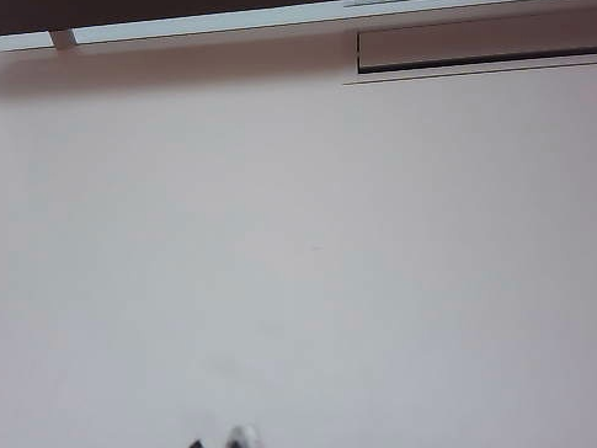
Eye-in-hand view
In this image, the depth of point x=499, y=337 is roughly 24.7 centimeters.
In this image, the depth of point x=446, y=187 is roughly 33.4 centimeters.
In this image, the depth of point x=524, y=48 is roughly 46.9 centimeters.
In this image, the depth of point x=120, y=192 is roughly 36.7 centimeters.
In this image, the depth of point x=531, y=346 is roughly 24.2 centimeters.
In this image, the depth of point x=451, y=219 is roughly 31.1 centimeters.
